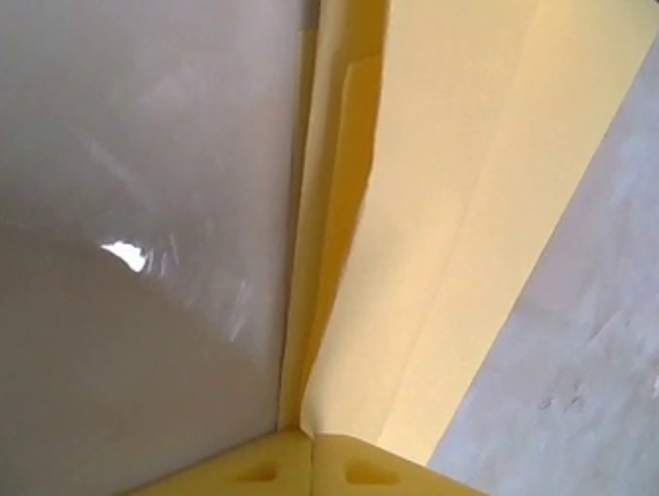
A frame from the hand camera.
Q1. How much distance separates the camera from the paper at [457, 107]?
A1. 9.4 cm

Q2. Find out if the spot at [256, 479] is farther than 20 cm from the camera
Reply YES or NO.
A2. NO

Q3. Next, the distance between the paper at [457, 107] and the spot at [117, 182].
A3. 4.7 cm

Q4. How far is the spot at [658, 469] away from the spot at [583, 467]?
A4. 7.7 cm

Q5. Depth to the spot at [632, 219], please.
A5. 15.9 cm

